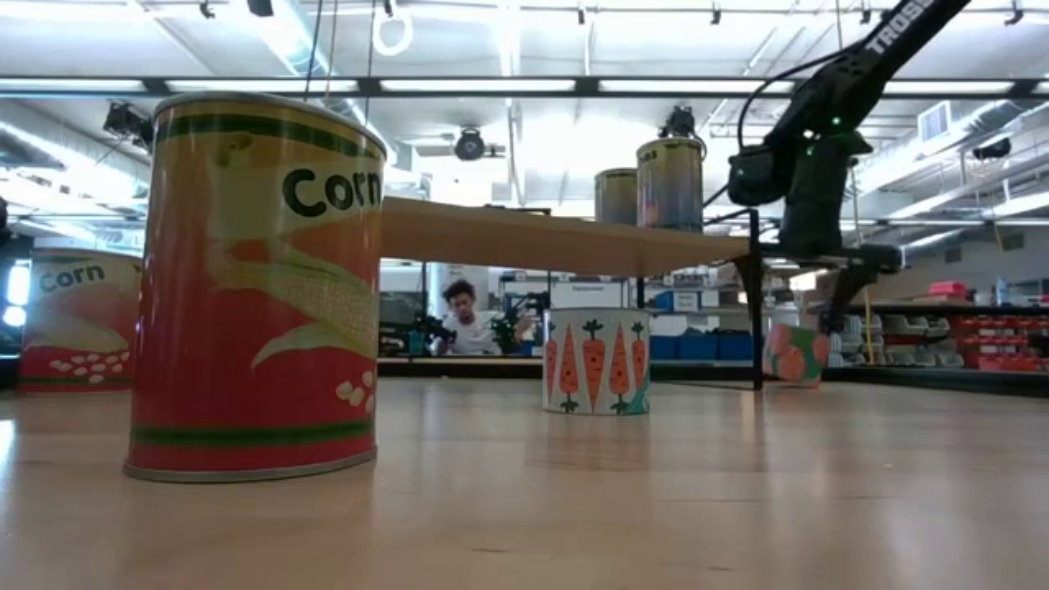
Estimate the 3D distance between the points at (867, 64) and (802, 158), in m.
0.11
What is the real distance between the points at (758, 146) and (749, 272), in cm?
17.0
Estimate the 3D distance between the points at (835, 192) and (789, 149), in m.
0.08
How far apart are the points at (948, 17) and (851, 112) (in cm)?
11.0
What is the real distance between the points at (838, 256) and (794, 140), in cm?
14.5
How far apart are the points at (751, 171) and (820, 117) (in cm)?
9.2
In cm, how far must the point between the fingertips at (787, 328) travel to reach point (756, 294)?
5.4
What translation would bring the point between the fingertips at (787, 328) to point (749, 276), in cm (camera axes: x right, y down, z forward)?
-3.7, -5.9, 1.1
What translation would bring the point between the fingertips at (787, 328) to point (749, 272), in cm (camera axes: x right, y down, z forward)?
-3.8, -6.3, 1.1
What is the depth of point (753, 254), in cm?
62.5
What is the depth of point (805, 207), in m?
0.58
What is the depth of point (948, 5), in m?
0.51
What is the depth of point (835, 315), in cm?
56.1
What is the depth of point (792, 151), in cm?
61.9
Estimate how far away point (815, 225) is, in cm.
57.4
